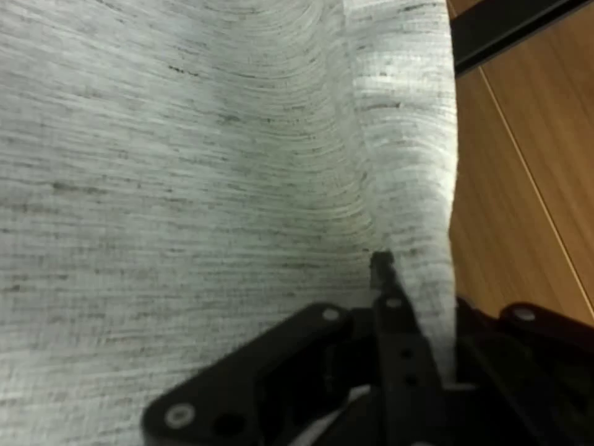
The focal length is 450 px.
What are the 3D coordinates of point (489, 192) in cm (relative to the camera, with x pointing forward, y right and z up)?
(106.1, 45.4, 7.1)

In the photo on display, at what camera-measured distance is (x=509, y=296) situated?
40.44 inches

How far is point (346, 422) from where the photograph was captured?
8.7cm

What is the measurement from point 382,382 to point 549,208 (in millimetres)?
1014

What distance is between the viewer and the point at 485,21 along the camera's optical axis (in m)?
0.255

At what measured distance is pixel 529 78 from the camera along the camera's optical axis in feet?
3.221

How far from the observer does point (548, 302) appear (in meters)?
0.961

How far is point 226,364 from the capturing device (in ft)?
0.330

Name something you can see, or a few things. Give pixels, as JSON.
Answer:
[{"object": "curtain", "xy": [158, 185]}]

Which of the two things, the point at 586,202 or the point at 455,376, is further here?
the point at 586,202

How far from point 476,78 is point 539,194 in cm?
31.9

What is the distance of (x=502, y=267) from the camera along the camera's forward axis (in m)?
1.038

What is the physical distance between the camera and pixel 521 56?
995mm

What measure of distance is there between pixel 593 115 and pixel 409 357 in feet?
3.287

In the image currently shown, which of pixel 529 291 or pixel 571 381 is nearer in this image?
pixel 571 381

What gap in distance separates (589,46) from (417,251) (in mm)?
996

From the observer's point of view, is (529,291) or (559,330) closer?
(559,330)

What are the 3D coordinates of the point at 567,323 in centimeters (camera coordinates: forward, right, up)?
(11.4, 6.9, -2.6)
